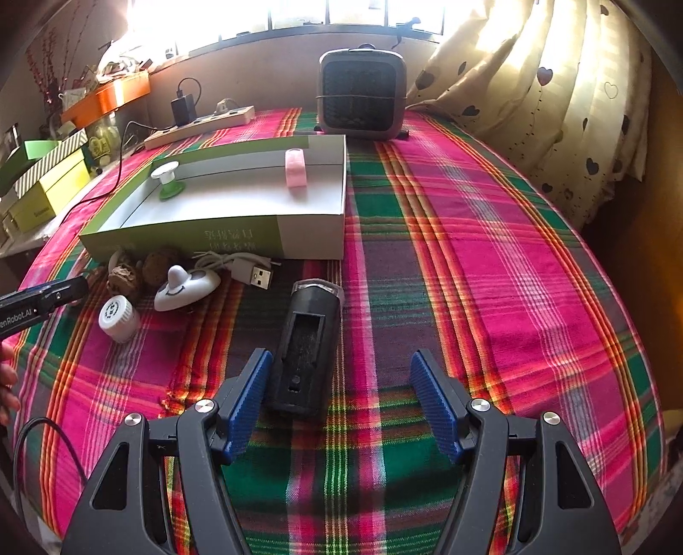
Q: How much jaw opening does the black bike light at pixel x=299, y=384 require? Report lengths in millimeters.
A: 25 millimeters
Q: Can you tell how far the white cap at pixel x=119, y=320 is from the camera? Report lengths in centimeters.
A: 11.6 centimeters
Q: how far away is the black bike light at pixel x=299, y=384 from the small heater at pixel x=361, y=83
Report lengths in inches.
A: 13.2 inches
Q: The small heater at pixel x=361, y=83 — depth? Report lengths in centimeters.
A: 25.8 centimeters
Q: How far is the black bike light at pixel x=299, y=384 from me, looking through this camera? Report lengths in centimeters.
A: 10.3 centimeters
